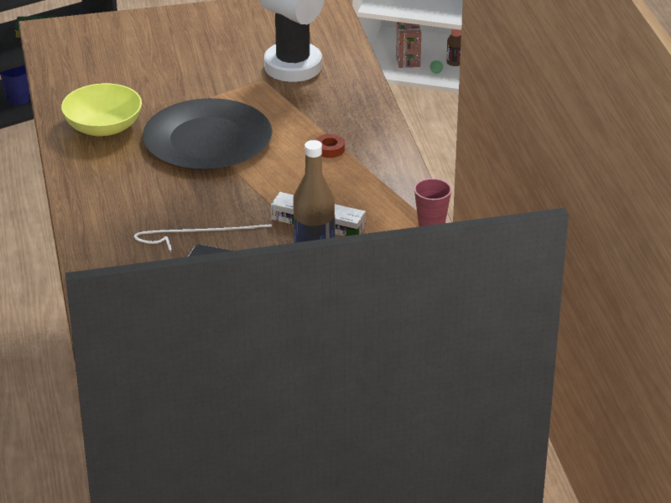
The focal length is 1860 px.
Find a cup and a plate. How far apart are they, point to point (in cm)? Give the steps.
Cup: at (432, 201), depth ~ 355.2 cm
Plate: at (207, 133), depth ~ 389.1 cm
Gap in the image plane ~ 47.7 cm
Depth gap = 389.1 - 355.2 = 33.9 cm
Straight-line distance = sqrt(gap in the image plane**2 + depth gap**2) = sqrt(47.7**2 + 33.9**2) = 58.5 cm
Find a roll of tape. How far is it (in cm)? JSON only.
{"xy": [334, 144], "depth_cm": 385.7}
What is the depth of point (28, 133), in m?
5.295
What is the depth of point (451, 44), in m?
5.519
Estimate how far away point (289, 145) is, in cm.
386.2
